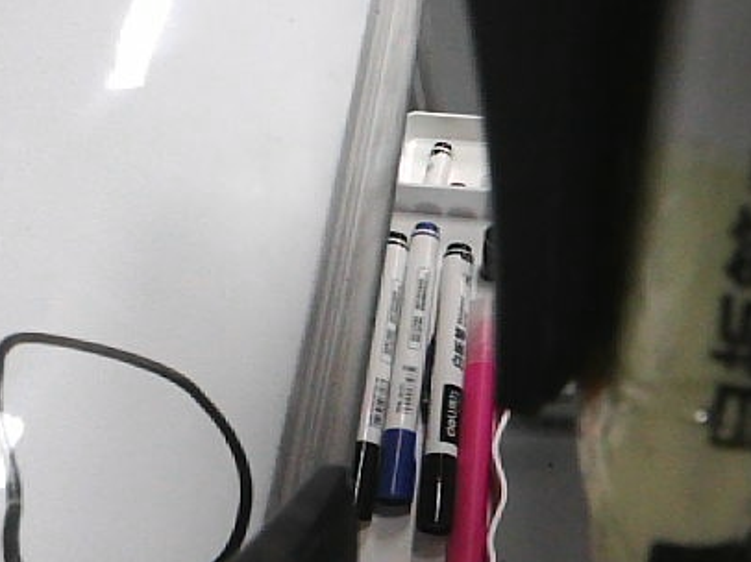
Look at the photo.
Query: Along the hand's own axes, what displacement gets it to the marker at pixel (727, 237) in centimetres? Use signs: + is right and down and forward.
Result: (+1.8, -4.8, -2.7)
